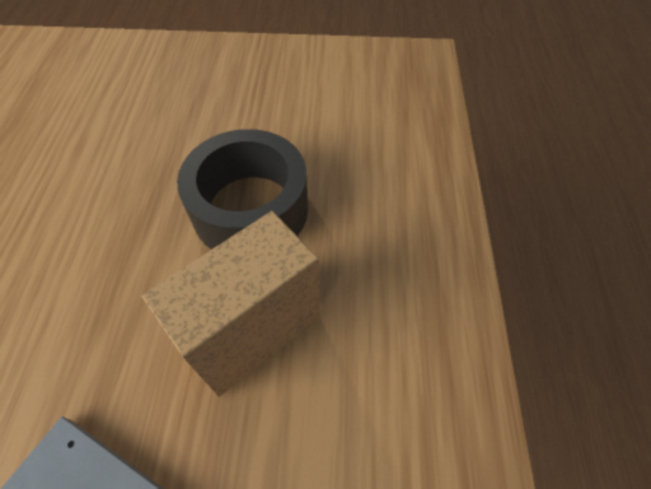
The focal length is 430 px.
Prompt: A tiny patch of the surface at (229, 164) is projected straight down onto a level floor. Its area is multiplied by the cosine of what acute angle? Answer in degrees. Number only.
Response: 90

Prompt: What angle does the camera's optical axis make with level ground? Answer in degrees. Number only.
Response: 58

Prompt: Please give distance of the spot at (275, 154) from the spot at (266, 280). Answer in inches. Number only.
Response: 6

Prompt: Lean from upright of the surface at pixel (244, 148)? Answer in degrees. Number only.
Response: 1

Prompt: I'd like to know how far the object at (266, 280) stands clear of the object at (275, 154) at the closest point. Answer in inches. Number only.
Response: 1

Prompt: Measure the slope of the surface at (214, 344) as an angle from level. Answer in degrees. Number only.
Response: 90

